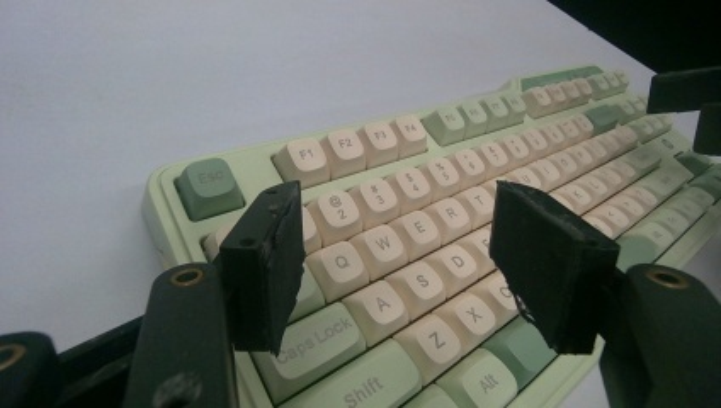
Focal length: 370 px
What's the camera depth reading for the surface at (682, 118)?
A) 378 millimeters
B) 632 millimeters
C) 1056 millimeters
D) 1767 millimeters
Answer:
A
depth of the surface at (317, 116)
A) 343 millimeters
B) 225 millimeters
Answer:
B
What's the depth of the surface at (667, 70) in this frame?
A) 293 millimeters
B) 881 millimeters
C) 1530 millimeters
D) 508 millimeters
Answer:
D
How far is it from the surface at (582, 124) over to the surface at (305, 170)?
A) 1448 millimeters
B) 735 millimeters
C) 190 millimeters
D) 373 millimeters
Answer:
C
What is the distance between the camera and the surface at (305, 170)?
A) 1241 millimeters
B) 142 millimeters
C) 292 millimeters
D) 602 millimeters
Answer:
B
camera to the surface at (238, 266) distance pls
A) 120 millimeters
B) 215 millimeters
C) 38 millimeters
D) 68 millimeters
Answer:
D
